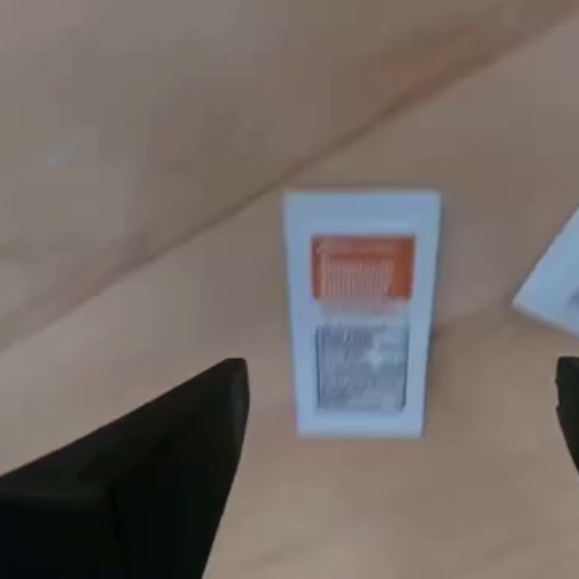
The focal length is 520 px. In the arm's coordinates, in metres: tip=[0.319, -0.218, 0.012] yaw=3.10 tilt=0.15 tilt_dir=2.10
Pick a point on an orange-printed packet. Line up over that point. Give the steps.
Orange-printed packet: pixel (361, 235)
Spot straight below the gripper: (398, 350)
Gap right in the picture ≈ -0.008 m
Gap up in the picture ≈ 0.029 m
Picture right, in the arm's axes = (cos(yaw), sin(yaw)) = (cos(3.10), sin(3.10)) = (-0.999, 0.042)
Picture up, in the arm's axes = (-sin(yaw), cos(yaw)) = (-0.042, -0.999)
Move = gap right × picture right + gap up × picture up = -0.008 × (-0.999, 0.042) + 0.029 × (-0.042, -0.999) = (0.007, -0.029) m
New position = tip + move = (0.319, -0.218) + (0.007, -0.029) = (0.326, -0.247) m
Distance to move = √(0.007² + (-0.029)²) = 0.030 m
Lined up to begin with (within 0.02 m)? 0.030 ≥ 0.02, so no
